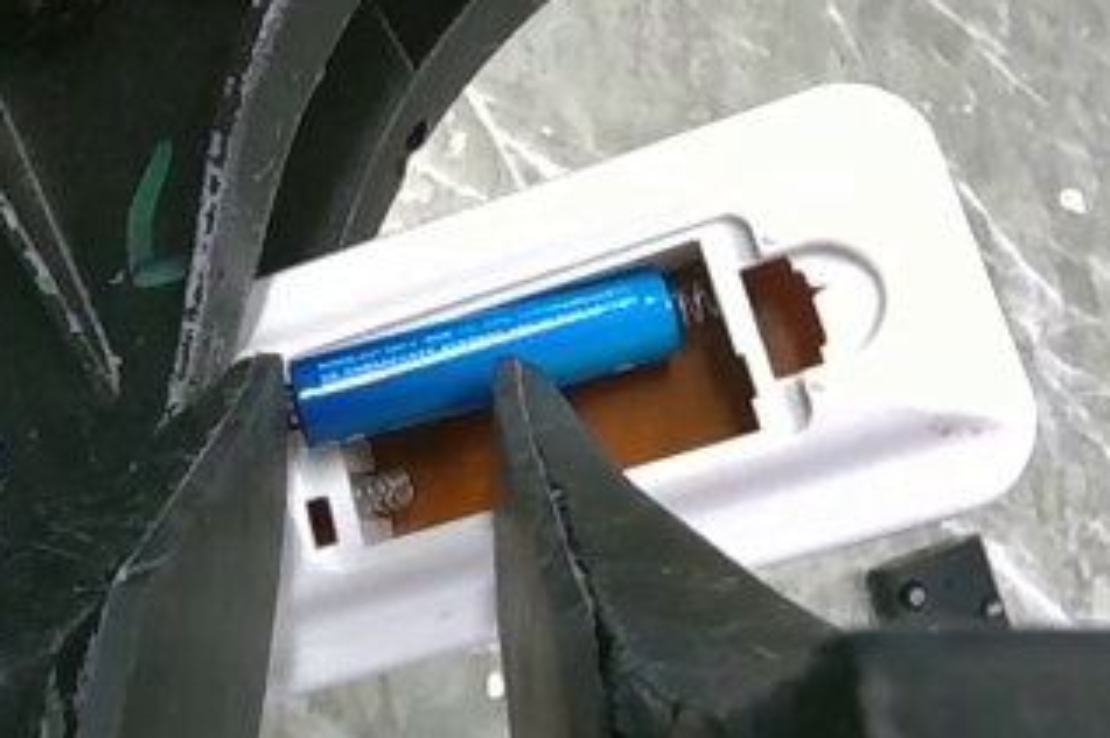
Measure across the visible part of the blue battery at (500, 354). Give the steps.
Actual size ≈ 4.3 cm
Edges: (299, 407), (675, 308)
Size in pixels = √((675 − 299)² + (407 − 308)²) = 389 px
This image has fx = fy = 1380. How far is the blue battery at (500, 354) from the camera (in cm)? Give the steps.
Distance from the camera = focal length × actual size ÷ size in pixels = 1380 × 4.3 ÷ 389 = 15.3 cm
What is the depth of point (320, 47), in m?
0.158
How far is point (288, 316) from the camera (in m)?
0.162
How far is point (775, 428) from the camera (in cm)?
14.4
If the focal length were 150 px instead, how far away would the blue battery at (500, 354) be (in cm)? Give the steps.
Distance from the camera = focal length × actual size ÷ size in pixels = 150 × 4.3 ÷ 389 = 1.7 cm
